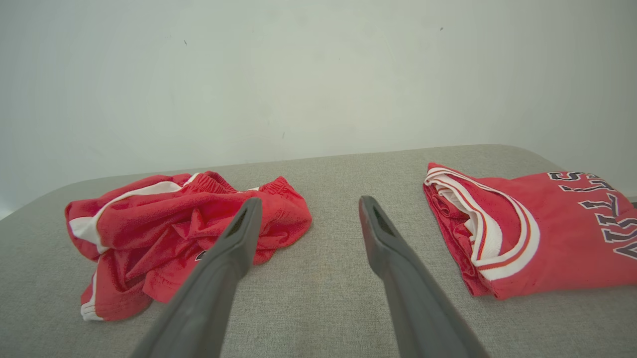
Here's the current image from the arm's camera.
Okay, the spot at pixel (566, 248) versus the spot at pixel (270, 69): which one's closer to the camera? Answer in JSON. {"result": "spot at pixel (566, 248)"}
Okay, the spot at pixel (126, 132) versus the spot at pixel (256, 77): which one's closer to the camera? Answer in JSON. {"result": "spot at pixel (256, 77)"}
Okay, the spot at pixel (137, 100) versus the spot at pixel (456, 245): which one's closer to the camera? Answer in JSON. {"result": "spot at pixel (456, 245)"}
What's the distance from my viewpoint to the spot at pixel (285, 50)? In centimetres, please. Answer in JSON. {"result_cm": 54}
How far is the spot at pixel (126, 132) away from the spot at pixel (566, 248)? In centimetres, please. Answer in JSON. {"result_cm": 91}
So how far is the spot at pixel (270, 69) from the spot at pixel (285, 50)? In centimetres, please. Answer in JSON. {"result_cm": 5}
